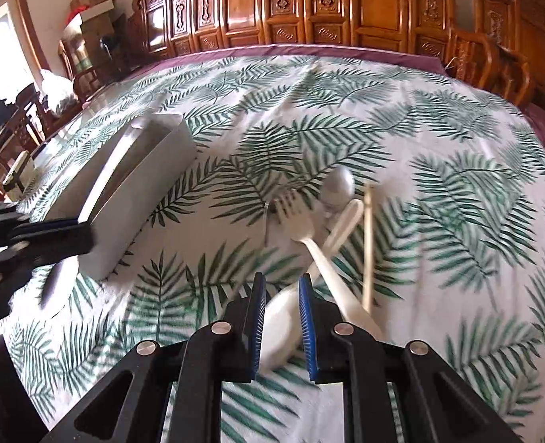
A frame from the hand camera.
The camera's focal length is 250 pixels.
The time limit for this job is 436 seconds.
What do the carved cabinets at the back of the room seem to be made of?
They seem to be made of wood.
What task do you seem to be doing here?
Sorting utensils
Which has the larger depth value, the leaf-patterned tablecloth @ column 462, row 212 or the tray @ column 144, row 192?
the tray
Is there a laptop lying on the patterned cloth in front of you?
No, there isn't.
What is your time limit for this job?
436 seconds
